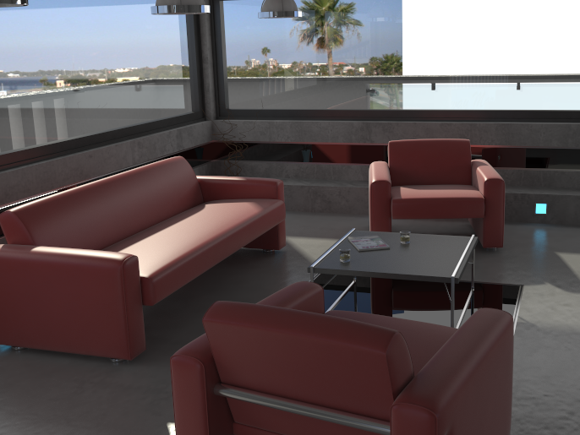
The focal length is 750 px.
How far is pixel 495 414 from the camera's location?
3151mm

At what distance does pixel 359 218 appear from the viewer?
7965mm

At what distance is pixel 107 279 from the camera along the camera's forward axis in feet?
14.7

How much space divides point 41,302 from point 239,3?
5071 millimetres

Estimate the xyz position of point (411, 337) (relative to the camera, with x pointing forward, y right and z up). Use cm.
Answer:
(350, 57, -56)

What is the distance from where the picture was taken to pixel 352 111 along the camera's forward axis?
27.7 feet

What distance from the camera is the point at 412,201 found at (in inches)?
254

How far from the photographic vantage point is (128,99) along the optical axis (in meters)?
7.54

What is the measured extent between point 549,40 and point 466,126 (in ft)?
3.99

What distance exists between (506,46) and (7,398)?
5877 mm

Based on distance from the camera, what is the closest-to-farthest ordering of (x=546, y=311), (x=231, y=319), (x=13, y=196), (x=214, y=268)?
(x=231, y=319) → (x=546, y=311) → (x=13, y=196) → (x=214, y=268)

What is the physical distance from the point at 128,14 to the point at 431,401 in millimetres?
5939

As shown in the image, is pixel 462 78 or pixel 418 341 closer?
pixel 418 341

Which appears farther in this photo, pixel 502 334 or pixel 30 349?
pixel 30 349

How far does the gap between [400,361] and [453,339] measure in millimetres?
483

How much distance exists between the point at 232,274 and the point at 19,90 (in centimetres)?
225

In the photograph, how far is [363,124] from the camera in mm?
8278

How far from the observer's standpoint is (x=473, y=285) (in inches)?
220

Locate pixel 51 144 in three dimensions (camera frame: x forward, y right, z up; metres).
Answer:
(6.43, -2.00, 0.62)

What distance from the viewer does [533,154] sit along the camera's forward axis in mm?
7706

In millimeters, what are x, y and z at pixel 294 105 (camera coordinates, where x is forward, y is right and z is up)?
(8714, 56, 1310)

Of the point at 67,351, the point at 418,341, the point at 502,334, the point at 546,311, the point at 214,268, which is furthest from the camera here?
the point at 214,268

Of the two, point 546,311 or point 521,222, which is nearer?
point 546,311
